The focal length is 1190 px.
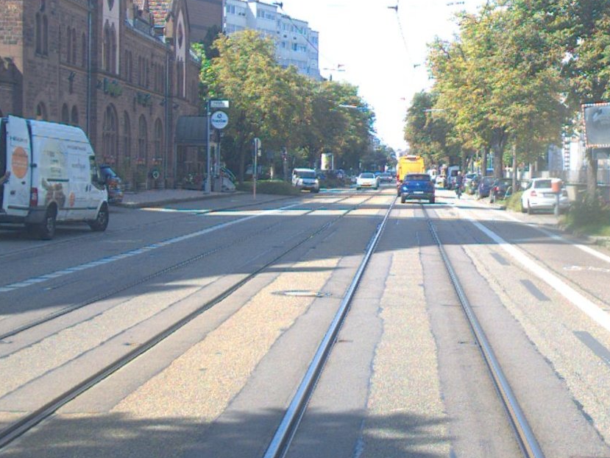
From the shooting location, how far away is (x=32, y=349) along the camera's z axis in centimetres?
1072

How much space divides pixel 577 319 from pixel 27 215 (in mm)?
16631

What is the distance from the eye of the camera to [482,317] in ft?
43.2

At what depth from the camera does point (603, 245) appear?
2729cm

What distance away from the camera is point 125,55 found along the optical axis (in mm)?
61746

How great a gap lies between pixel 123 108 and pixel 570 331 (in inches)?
1930

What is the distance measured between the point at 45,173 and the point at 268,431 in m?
20.9

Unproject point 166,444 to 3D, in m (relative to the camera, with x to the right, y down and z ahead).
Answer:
(-0.78, 1.17, 7.00)

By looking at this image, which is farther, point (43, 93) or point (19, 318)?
point (43, 93)

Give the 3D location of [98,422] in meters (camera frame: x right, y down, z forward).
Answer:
(-1.27, 1.14, 7.64)

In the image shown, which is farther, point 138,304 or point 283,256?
point 283,256

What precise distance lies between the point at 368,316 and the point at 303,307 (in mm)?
1208

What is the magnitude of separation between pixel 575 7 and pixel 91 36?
2658 cm

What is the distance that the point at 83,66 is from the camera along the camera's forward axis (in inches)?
2122

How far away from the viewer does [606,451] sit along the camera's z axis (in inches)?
267

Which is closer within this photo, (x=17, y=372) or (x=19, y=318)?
(x=17, y=372)

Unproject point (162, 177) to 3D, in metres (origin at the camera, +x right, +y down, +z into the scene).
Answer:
(-8.21, -2.86, 70.84)

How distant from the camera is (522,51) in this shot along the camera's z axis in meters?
35.2

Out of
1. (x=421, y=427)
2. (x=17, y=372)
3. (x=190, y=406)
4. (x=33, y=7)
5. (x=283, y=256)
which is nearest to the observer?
(x=421, y=427)

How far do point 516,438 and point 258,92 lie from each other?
73764 mm

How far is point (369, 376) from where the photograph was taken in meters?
9.25

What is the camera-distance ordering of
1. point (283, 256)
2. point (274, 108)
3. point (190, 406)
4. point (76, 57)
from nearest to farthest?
1. point (190, 406)
2. point (283, 256)
3. point (76, 57)
4. point (274, 108)

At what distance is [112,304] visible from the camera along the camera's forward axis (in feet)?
47.4
